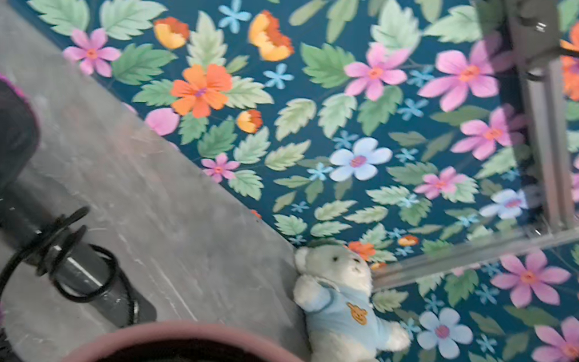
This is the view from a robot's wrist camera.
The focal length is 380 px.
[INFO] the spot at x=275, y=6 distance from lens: 42.6 cm
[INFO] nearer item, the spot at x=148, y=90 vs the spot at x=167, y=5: the spot at x=167, y=5
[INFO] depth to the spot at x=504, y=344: 78.2 cm
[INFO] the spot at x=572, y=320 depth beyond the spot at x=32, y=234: 53.1 cm
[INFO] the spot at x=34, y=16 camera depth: 36.3 cm
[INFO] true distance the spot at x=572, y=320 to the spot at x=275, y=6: 69.8 cm
